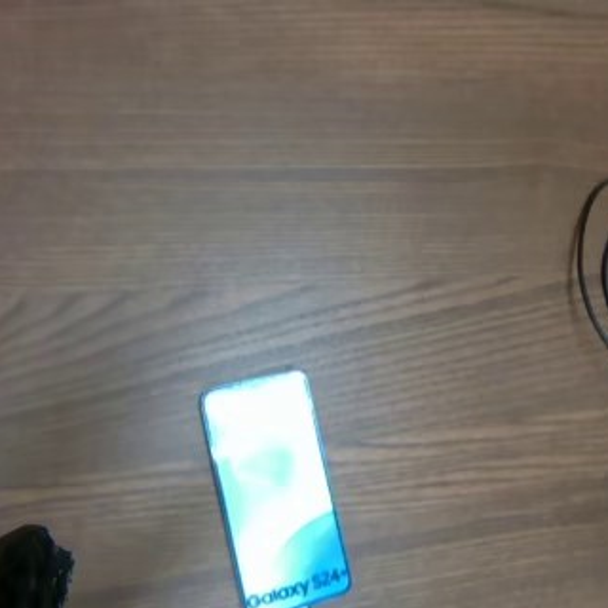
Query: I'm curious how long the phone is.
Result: 15.9 centimeters end to end.
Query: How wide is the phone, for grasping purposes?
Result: It measures about 7.4 centimeters.
